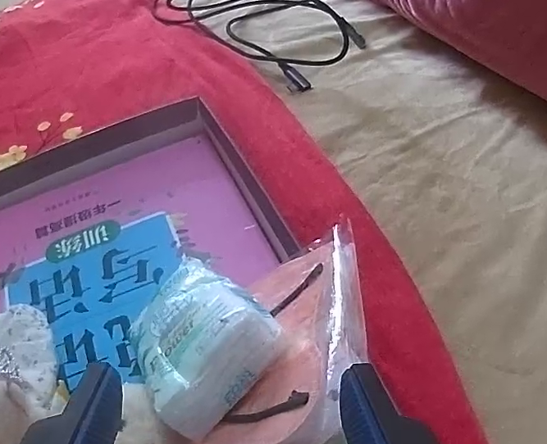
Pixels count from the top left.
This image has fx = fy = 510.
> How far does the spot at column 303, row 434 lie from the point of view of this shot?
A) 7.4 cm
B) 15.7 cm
B)
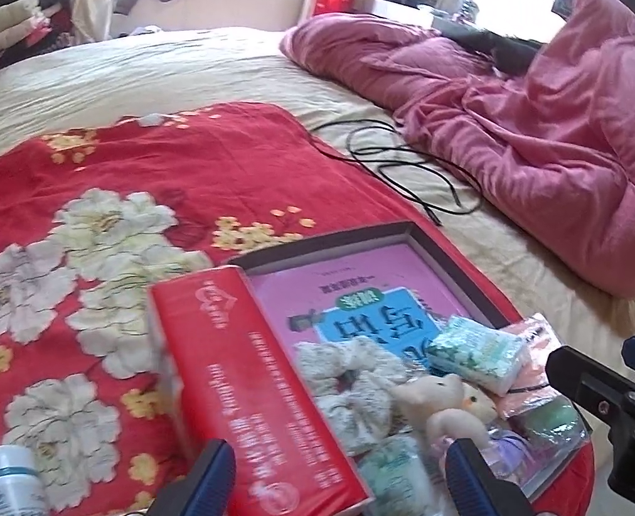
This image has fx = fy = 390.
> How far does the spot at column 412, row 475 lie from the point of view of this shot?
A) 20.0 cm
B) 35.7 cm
A)
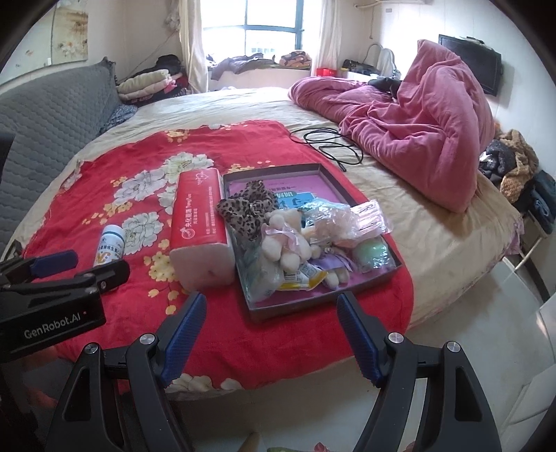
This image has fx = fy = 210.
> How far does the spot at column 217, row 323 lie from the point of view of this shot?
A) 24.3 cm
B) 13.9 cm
A)
